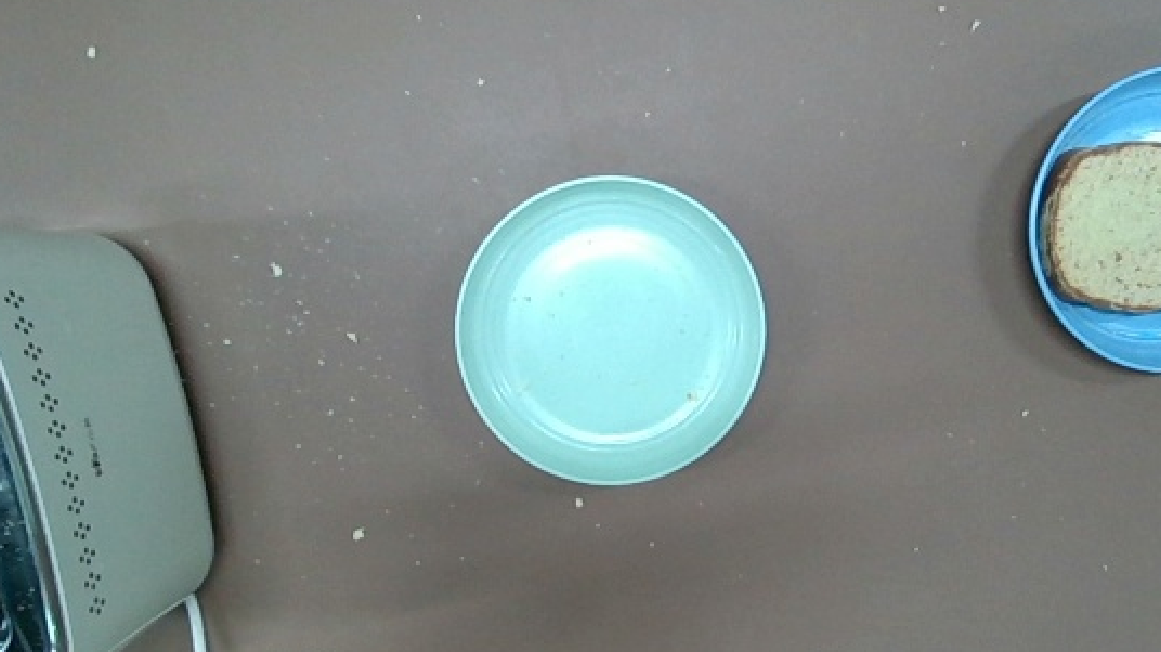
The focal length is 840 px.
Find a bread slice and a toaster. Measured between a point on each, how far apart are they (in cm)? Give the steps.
Bread slice: pixel (1144, 219), depth ≈ 54.2 cm
Toaster: pixel (66, 531), depth ≈ 40.5 cm
Offset in the image plane ≈ 63.5 cm
Depth offset = 54.2 - 40.5 = 13.7 cm
Straight-line distance = √(offset in the image plane² + depth offset²) = √(63.5² + 13.7²) = 65.0 cm
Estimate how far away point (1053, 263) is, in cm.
54.2
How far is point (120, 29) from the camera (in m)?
0.530
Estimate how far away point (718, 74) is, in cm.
54.5
